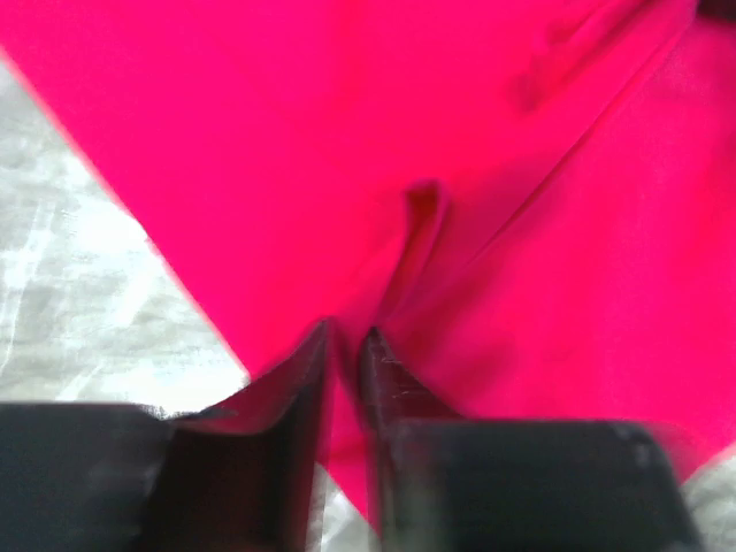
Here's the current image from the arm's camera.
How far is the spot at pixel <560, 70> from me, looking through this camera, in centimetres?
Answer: Somewhere near 18.8 cm.
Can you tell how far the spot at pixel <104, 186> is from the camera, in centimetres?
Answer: I'd estimate 18.7 cm.
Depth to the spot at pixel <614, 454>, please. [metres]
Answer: Its depth is about 0.031 m.
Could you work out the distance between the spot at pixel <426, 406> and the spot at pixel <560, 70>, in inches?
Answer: That's roughly 6.7 in.
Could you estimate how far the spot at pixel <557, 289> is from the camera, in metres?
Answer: Around 0.203 m.
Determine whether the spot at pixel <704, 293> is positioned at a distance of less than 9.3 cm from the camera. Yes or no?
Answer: no
